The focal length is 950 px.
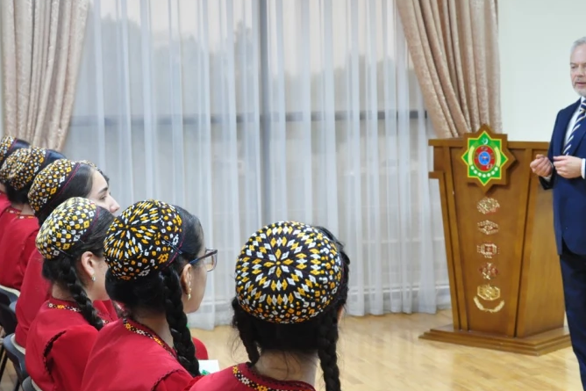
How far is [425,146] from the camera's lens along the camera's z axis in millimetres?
6474

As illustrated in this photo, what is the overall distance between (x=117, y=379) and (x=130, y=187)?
421 centimetres

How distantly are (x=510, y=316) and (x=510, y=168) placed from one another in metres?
0.84

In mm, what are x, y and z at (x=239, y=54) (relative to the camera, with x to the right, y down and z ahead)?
(-343, -908, 6149)

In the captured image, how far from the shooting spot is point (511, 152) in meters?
5.15

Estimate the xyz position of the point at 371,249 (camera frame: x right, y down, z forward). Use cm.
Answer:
(53, 37, 644)

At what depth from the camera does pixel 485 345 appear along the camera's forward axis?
5.35 metres

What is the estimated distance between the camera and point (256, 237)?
4.79 ft

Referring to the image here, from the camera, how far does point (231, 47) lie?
609 cm

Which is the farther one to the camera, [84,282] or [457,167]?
[457,167]

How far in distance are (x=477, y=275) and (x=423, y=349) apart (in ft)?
1.72

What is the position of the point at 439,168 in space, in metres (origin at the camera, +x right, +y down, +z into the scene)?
(0.86, -0.16, 5.58)

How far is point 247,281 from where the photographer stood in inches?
56.8

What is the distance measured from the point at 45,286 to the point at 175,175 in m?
3.23

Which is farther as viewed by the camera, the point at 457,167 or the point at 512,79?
the point at 512,79

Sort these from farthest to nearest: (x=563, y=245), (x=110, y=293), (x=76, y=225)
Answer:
(x=563, y=245), (x=76, y=225), (x=110, y=293)

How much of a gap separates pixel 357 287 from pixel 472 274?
3.74 feet

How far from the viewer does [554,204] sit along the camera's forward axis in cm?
380

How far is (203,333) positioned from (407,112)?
2.00 metres

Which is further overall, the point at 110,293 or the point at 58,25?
the point at 58,25

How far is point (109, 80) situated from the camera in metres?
5.98

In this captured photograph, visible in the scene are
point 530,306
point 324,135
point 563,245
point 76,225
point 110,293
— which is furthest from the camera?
point 324,135

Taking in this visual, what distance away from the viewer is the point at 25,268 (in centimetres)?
380
